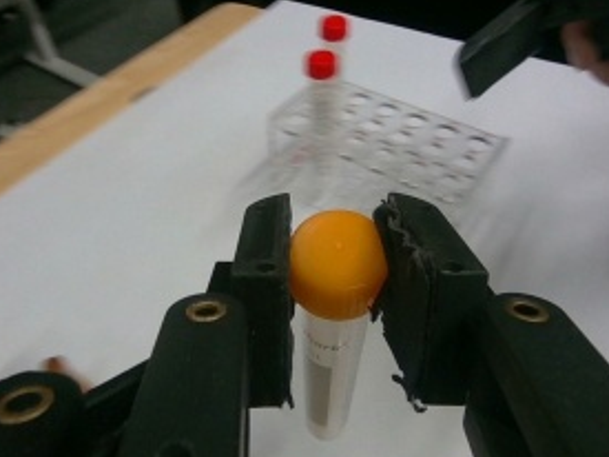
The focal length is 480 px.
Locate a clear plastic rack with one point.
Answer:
(410, 147)

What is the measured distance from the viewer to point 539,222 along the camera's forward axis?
1.234ft

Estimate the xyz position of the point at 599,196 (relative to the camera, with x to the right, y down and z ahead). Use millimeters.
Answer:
(238, -26, 393)

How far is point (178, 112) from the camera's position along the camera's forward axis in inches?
19.13

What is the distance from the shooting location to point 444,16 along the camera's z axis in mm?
981

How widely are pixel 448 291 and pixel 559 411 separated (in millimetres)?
23

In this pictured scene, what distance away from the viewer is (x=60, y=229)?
0.380 m

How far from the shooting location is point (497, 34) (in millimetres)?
203

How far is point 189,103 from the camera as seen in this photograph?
49.6cm

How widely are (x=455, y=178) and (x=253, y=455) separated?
0.680ft

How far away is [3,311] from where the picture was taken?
1.082 feet

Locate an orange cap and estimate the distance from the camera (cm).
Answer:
(333, 260), 8.8 cm

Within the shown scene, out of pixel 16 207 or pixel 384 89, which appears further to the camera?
pixel 384 89

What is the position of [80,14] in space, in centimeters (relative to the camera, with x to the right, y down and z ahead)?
(-96.1, -91.8, 201.5)

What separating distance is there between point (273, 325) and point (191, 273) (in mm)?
285

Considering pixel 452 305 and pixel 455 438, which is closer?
pixel 452 305

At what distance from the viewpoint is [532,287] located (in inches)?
13.26

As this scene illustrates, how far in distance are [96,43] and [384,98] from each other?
1.814m

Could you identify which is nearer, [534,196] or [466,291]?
[466,291]
